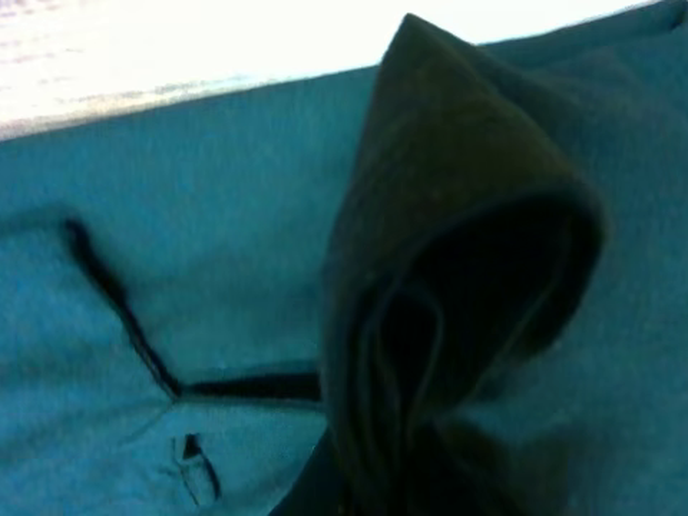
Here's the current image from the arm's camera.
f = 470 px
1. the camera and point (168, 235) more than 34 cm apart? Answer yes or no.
no
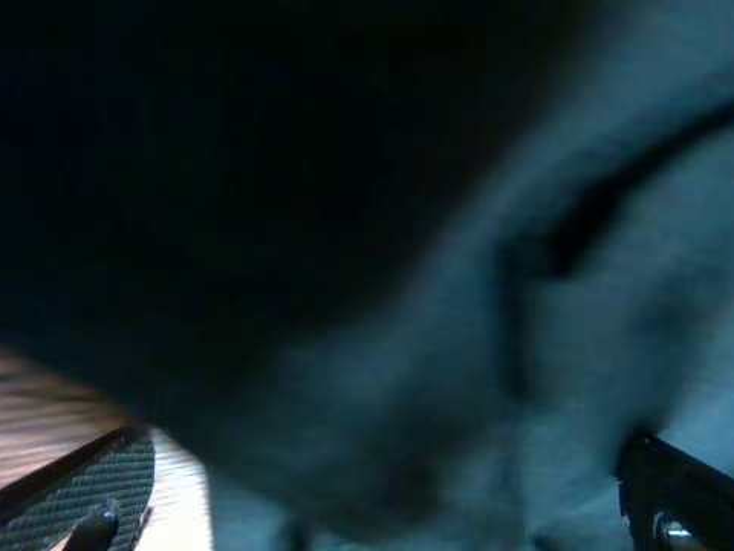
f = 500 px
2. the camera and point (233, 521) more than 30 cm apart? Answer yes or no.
no
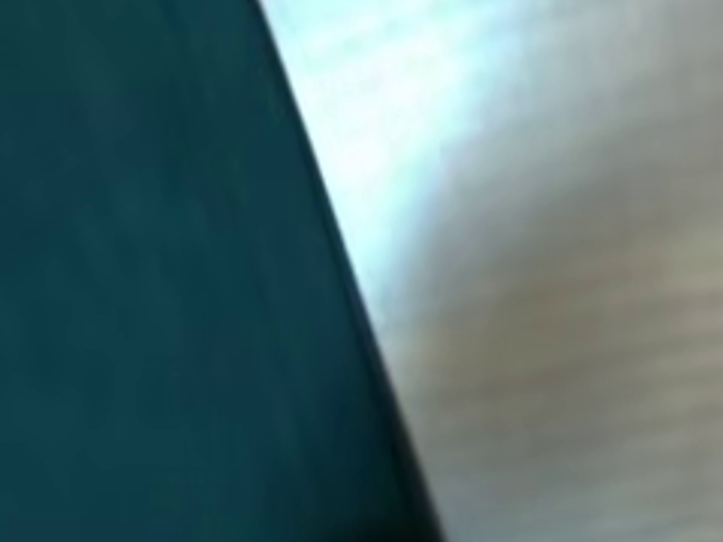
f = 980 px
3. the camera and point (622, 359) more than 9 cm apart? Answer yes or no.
yes
